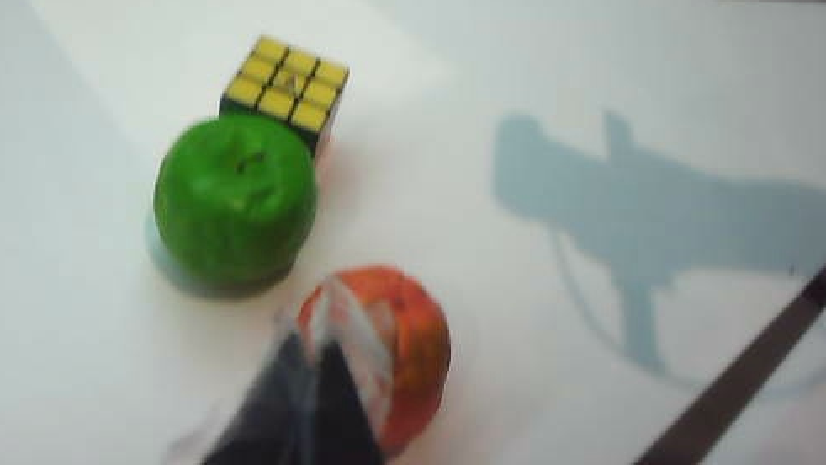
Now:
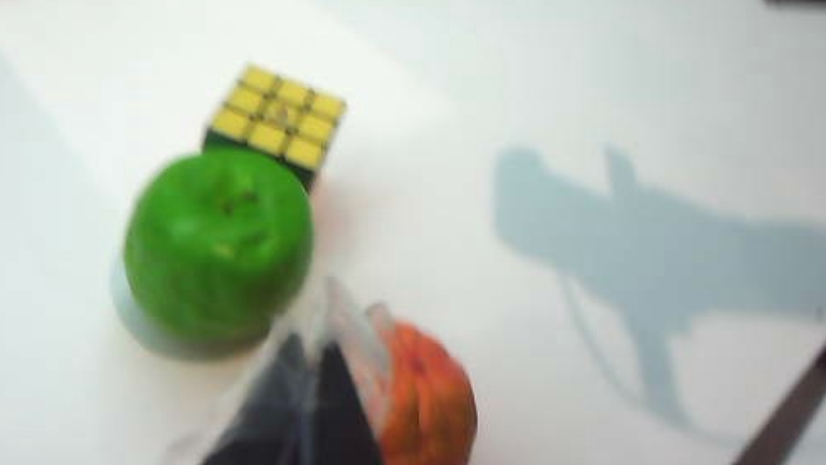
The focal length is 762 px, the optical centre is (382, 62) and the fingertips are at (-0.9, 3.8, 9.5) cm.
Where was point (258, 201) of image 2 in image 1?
[266, 161]
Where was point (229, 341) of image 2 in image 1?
[243, 282]
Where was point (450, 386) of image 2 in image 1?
[426, 321]
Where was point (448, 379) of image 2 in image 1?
[425, 316]
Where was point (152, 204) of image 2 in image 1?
[176, 163]
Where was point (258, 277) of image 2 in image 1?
[266, 225]
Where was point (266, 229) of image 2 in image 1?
[273, 186]
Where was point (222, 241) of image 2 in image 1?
[236, 196]
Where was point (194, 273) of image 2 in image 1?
[212, 222]
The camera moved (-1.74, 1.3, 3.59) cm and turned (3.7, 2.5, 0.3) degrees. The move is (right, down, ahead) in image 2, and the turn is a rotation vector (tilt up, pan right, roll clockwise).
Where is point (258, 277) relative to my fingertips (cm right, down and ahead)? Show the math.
In image 1: (266, 225)
Lens distortion: small
Without the rotation = (266, 225) rotated by (-3.7, -2.5, -0.3) degrees = (231, 279)
Disparity in x = 231 - 258 = -27 px
Pixels from centre = 231 - 382 = -151 px
Depth = (focal length · move right - pixels from centre · move ahead) / disparity = (762 · (-1.74) - (-151) · 3.59) / (-27) = (-1325.88 - (-542.09)) / (-27) = -783.79 / (-27) = 29.0 cm
Right of the camera = (x - centre x) · depth / focal length = (258 - 382) · 29.0 / 762 = -4.7 cm
Down from the camera = (y - centre y) · depth / focal length = (277 - 62) · 29.0 / 762 = 8.2 cm
Offset = (right, down, depth) - fingertips = (-4.7, 8.2, 29.0) - (-0.9, 3.8, 9.5) = (-3.8, 4.4, 19.5) cm
Would the fingertips close on that exact spot? no
